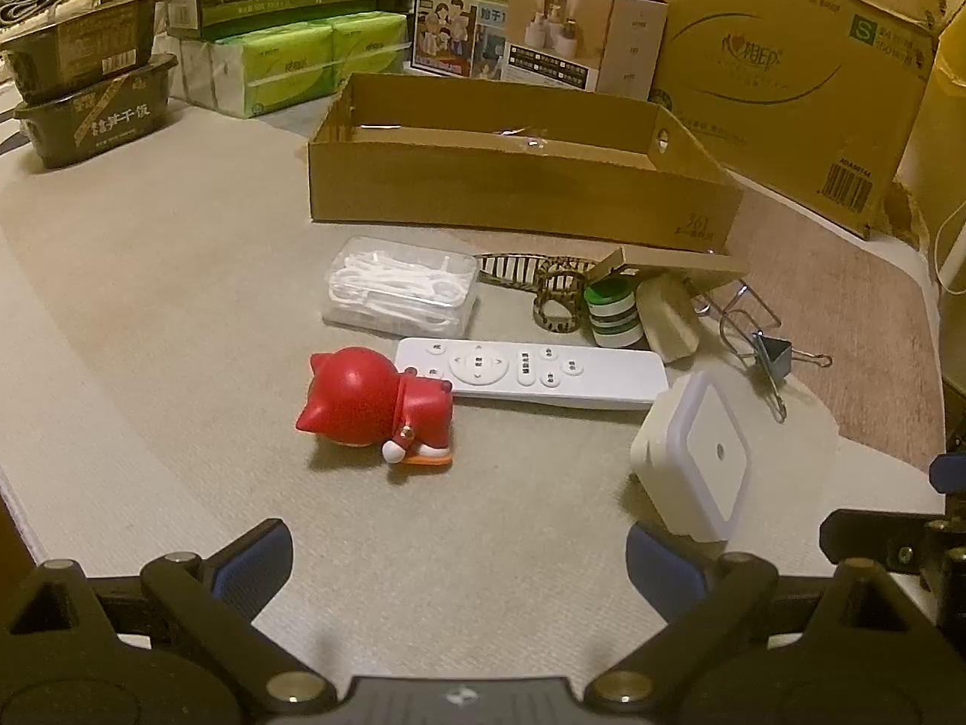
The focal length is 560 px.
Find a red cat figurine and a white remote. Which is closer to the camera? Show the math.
Red cat figurine: pixel (361, 404), depth ≈ 23.4 cm
White remote: pixel (577, 377), depth ≈ 28.3 cm
Compare the depths: 23.4 < 28.3
Closer: red cat figurine
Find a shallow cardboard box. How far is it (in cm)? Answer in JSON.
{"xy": [402, 146], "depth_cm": 35.4}
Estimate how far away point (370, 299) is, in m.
0.307
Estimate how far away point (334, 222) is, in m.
0.397
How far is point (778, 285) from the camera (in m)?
0.410
